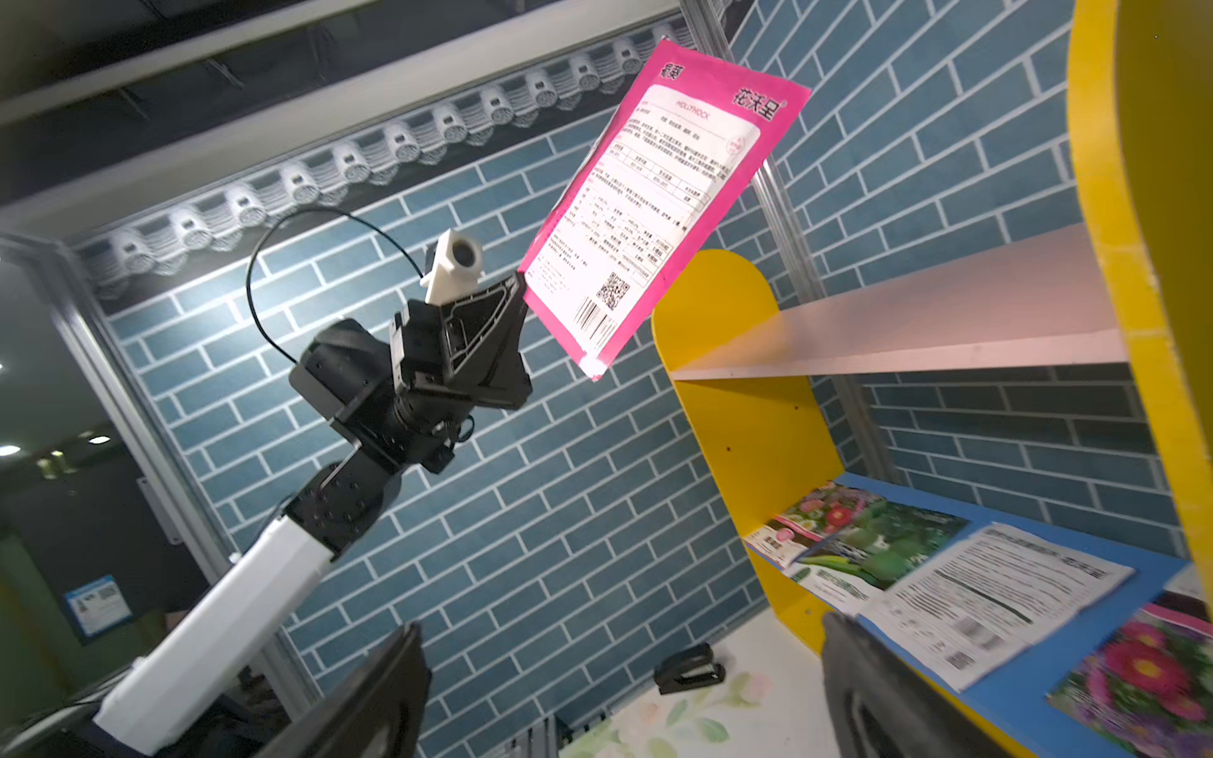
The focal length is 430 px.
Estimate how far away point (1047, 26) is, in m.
0.38
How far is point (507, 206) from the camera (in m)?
0.68
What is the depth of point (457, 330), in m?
0.31
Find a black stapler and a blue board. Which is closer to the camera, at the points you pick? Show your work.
Black stapler: pixel (688, 669), depth ≈ 63.1 cm
Blue board: pixel (1004, 696), depth ≈ 30.6 cm
Comparison: 30.6 < 63.1
Closer: blue board
